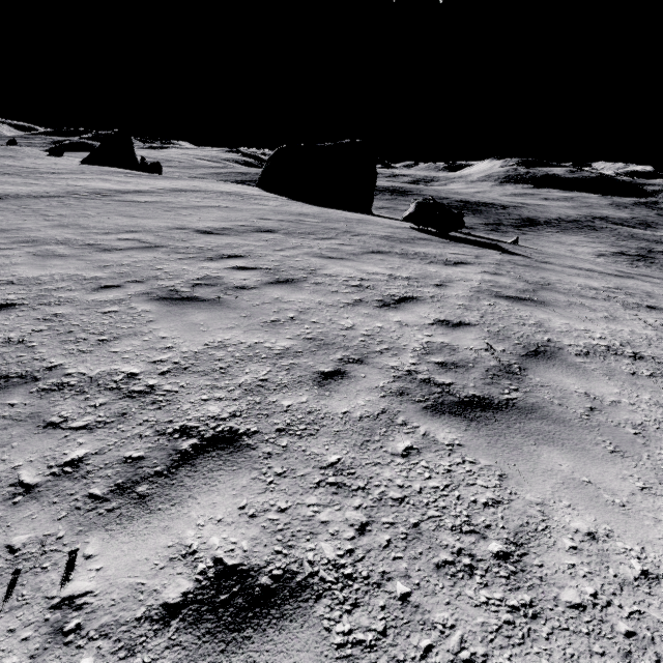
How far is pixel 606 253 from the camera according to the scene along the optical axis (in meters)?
49.2

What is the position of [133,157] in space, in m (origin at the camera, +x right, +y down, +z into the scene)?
(-35.55, -31.10, 59.41)

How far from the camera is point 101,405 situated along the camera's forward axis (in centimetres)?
274

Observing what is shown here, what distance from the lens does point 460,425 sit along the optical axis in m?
2.84

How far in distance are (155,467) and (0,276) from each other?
5.63 m

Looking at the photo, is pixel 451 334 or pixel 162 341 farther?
pixel 451 334

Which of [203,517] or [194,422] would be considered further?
[194,422]

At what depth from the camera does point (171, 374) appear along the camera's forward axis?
320cm

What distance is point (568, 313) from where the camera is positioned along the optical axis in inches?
230

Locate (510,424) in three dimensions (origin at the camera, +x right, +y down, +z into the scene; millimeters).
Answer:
(1566, 812, 2904)

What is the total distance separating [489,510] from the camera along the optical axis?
82.7 inches

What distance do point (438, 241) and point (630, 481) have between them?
36.3 ft

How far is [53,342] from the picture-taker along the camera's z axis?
3.57 meters

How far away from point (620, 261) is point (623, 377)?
54.6 metres

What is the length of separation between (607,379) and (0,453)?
18.2 feet

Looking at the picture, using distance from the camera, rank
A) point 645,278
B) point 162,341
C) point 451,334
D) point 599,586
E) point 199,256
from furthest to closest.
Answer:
point 645,278 → point 199,256 → point 451,334 → point 162,341 → point 599,586

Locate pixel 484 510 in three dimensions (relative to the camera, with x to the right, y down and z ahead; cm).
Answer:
(97, 113, 210)

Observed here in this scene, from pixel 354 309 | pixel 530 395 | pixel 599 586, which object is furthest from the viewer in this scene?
pixel 354 309

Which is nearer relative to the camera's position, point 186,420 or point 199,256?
point 186,420

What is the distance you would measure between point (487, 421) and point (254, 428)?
201cm

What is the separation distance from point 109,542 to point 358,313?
12.4 ft

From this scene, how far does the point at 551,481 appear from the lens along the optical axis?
7.74 feet

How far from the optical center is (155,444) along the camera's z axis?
2.40 metres
